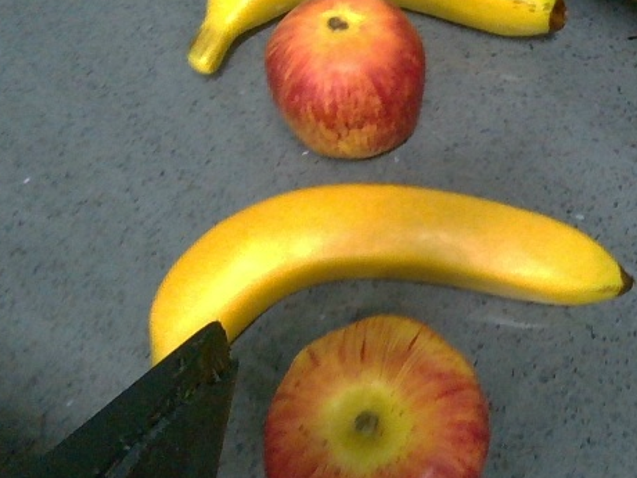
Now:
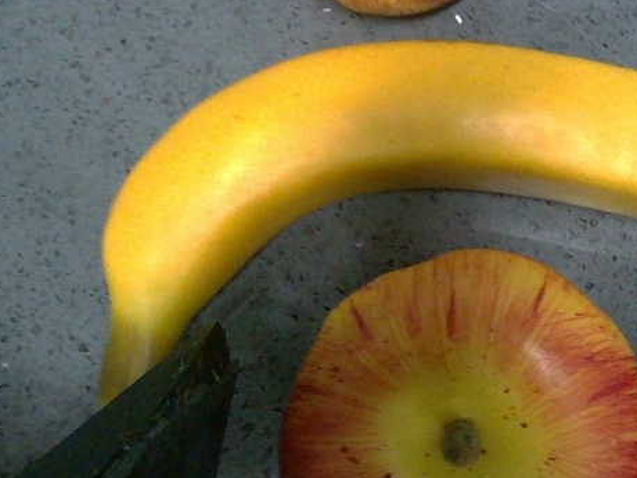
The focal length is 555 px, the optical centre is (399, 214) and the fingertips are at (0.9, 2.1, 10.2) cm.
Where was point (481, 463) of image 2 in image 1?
[376, 433]
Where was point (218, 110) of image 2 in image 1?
[229, 227]
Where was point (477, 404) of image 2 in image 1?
[376, 401]
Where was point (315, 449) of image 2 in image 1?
[284, 429]
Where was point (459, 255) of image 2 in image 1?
[372, 318]
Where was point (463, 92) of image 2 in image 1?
[389, 217]
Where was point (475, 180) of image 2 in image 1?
[402, 273]
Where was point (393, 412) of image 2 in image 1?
[329, 406]
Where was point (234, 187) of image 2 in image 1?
[238, 277]
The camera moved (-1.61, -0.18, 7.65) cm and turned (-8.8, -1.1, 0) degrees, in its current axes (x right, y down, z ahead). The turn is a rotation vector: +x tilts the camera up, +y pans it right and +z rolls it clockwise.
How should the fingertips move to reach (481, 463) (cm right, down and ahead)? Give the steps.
Match in image 1: (376, 433)
Lens distortion: small
Without the rotation = (376, 433) rotated by (8.8, 1.1, 0) degrees = (388, 339)
Shift in y = 339 - 463 = -124 px
Pixels from centre = 339 - 214 = 125 px
Depth = (focal length × move down - pixels from centre × move ahead) / shift = (555 × (-0.18) - 125 × 7.65) / (-124) = (-99.9 - 956.25) / (-124) = -1056.15 / (-124) = 8.5 cm
Right of the camera = (x - centre x) × depth / focal length = (481 - 399) × 8.5 / 555 = 1.3 cm
Down from the camera = (y - centre y) × depth / focal length = (463 - 214) × 8.5 / 555 = 3.8 cm
From the fingertips = (right, down, depth) - fingertips = (1.3, 3.8, 8.5) - (0.9, 2.1, 10.2) = (0.4, 1.7, -1.7) cm
Is that point where the fingertips would close? yes
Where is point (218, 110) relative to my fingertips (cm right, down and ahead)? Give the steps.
Match in image 1: (229, 227)
Lens distortion: small
Without the rotation = (229, 227) rotated by (8.8, 1.1, 0) degrees = (239, 142)
Shift in y = 142 - 110 = 32 px
Pixels from centre = 142 - 214 = -72 px
Depth = (focal length × move down - pixels from centre × move ahead) / shift = (555 × (-0.18) - (-72) × 7.65) / 32 = (-99.9 - (-550.8)) / 32 = 450.9 / 32 = 14.1 cm
Right of the camera = (x - centre x) × depth / focal length = (218 - 399) × 14.1 / 555 = -4.6 cm
Down from the camera = (y - centre y) × depth / focal length = (110 - 214) × 14.1 / 555 = -2.6 cm
From the fingertips = (right, down, depth) - fingertips = (-4.6, -2.6, 14.1) - (0.9, 2.1, 10.2) = (-5.5, -4.7, 3.9) cm
Is that point where the fingertips would close? no
